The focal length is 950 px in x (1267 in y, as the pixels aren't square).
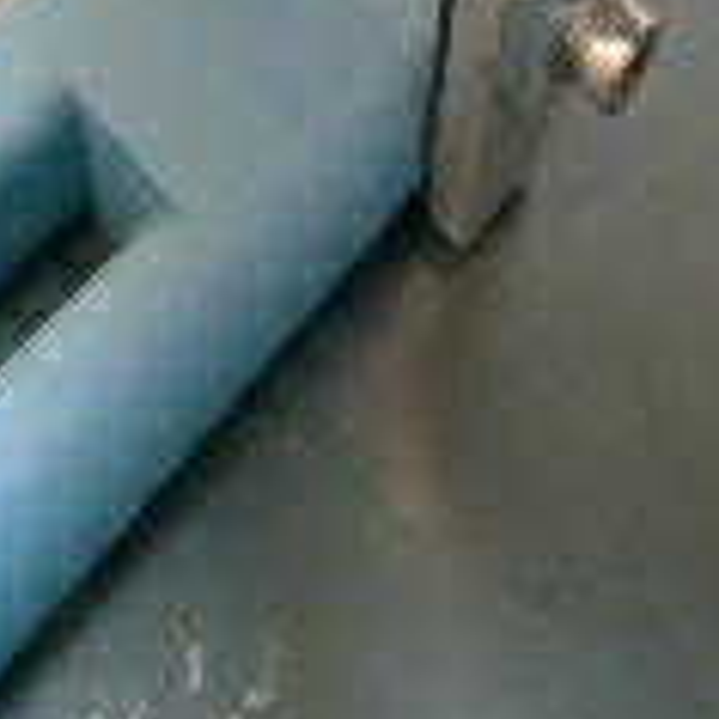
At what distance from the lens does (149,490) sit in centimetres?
11.4

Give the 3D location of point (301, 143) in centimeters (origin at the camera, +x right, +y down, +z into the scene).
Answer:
(-0.8, -2.1, 12.1)

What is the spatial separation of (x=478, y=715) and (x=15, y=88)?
82 millimetres

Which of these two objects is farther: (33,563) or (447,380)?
(447,380)

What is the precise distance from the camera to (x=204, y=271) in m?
0.113

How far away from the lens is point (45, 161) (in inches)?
4.79

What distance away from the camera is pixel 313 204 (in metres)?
0.120

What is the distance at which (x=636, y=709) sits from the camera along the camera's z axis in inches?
4.59

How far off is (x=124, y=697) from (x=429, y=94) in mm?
70

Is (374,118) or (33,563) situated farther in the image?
(374,118)

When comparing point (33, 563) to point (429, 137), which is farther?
point (429, 137)

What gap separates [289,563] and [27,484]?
0.033m

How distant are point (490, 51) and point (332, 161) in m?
0.023

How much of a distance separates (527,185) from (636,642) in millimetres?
52

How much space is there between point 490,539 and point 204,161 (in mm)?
50

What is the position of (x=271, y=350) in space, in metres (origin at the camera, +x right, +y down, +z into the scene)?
(-0.011, -0.001, 0.122)

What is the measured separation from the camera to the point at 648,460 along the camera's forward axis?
12.9cm

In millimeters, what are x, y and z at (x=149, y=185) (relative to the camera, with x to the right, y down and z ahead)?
(-26, -16, 117)

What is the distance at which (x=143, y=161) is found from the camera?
11.7 centimetres

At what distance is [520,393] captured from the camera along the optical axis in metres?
0.131

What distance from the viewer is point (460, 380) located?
0.428 feet
